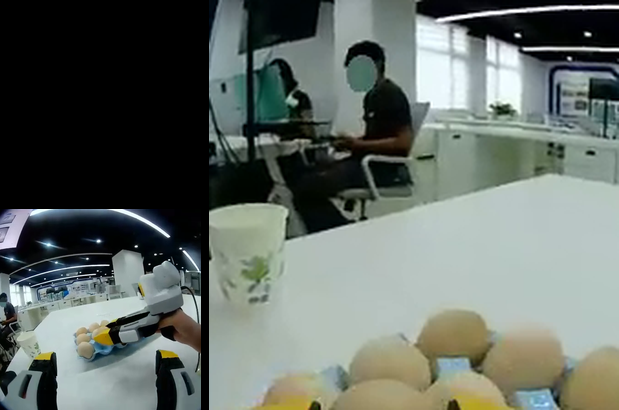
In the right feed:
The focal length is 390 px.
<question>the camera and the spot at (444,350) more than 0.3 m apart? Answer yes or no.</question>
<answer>no</answer>
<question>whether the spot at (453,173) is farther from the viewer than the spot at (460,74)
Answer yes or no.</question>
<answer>no</answer>
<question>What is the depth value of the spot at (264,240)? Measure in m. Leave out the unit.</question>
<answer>0.28</answer>
